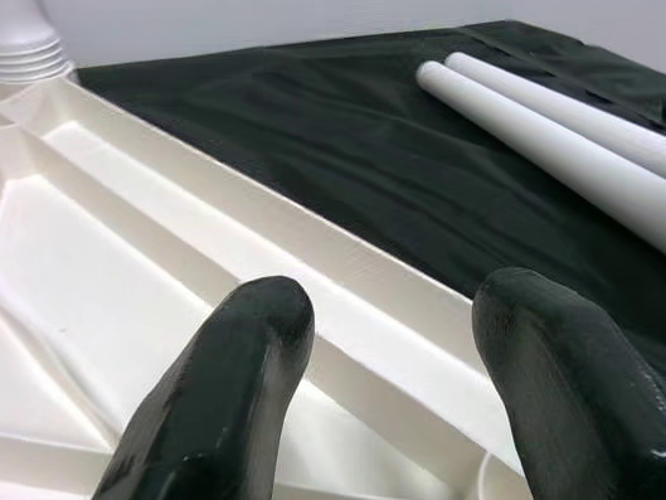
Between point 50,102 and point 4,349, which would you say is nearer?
point 4,349

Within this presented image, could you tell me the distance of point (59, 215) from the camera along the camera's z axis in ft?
0.90

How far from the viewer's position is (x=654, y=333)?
232 millimetres

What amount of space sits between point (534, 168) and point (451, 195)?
0.243ft

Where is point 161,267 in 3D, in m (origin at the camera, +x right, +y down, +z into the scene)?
(-0.081, 0.008, 0.245)

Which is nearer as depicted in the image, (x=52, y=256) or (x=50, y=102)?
(x=52, y=256)

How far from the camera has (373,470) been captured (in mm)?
168

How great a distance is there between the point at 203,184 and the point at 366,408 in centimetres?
15.9

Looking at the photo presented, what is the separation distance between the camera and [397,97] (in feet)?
1.43

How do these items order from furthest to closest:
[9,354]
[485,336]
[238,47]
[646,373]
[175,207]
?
[238,47]
[175,207]
[9,354]
[485,336]
[646,373]

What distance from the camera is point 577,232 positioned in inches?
11.57

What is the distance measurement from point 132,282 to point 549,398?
209mm

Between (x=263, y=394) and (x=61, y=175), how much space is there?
0.27 metres

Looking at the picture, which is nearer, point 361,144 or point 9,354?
point 9,354

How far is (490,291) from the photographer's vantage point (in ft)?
0.30

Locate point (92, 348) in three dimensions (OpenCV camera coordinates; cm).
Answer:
(-9.7, 4.0, 20.7)

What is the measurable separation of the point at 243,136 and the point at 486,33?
40.1 cm

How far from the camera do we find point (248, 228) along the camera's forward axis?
26.7 cm

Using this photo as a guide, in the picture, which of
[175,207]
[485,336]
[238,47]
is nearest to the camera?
[485,336]

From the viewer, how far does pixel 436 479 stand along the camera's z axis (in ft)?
0.55

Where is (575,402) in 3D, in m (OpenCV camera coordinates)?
(0.029, 0.018, 0.060)

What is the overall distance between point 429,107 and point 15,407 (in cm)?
35.1

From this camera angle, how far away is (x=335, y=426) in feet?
0.60
